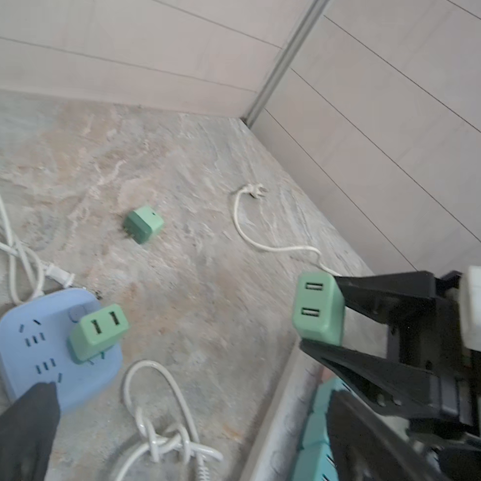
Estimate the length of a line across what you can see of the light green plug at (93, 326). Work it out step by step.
True span ~ 3.2 cm
Edge pixels: (87, 314), (106, 348)
Span in the image = sqrt((106 - 87)**2 + (348 - 314)**2) = 39 px
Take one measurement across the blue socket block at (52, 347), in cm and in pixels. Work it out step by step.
True span ~ 10.0 cm
Edge pixels: (30, 301), (80, 404)
Span in the image = sqrt((80 - 30)**2 + (404 - 301)**2) = 114 px
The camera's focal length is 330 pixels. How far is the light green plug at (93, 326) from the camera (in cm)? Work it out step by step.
Depth = focal length * true span / span in the image = 330 * 3.2 / 39 = 27.1 cm
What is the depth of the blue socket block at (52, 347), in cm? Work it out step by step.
Depth = focal length * true span / span in the image = 330 * 10.0 / 114 = 28.9 cm
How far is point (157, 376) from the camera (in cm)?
35.5
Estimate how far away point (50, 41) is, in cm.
56.7
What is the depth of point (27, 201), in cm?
43.0
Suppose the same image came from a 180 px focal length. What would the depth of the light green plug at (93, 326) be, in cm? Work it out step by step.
Depth = focal length * true span / span in the image = 180 * 3.2 / 39 = 14.8 cm
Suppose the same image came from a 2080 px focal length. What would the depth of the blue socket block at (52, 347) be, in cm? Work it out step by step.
Depth = focal length * true span / span in the image = 2080 * 10.0 / 114 = 182.5 cm
